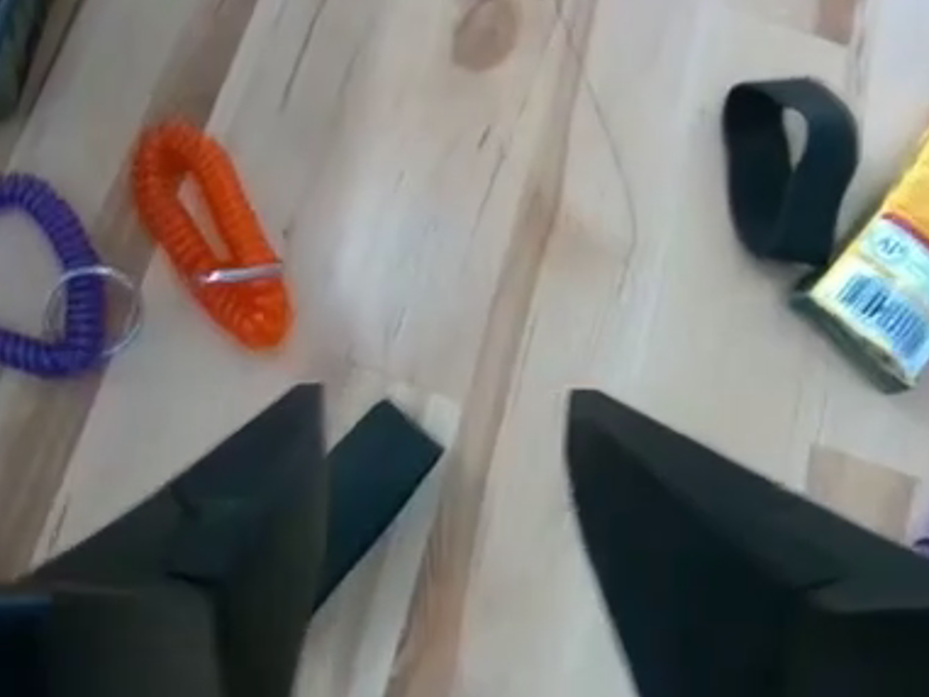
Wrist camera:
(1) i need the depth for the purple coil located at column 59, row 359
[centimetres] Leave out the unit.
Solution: 18.7
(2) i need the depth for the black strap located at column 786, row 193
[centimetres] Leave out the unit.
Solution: 20.9
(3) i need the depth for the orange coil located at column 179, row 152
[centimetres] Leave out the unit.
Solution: 20.3
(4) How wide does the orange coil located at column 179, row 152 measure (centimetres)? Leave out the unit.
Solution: 2.3
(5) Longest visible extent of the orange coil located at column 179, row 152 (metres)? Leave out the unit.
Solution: 0.064
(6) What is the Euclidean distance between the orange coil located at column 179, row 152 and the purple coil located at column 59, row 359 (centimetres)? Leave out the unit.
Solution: 6.0
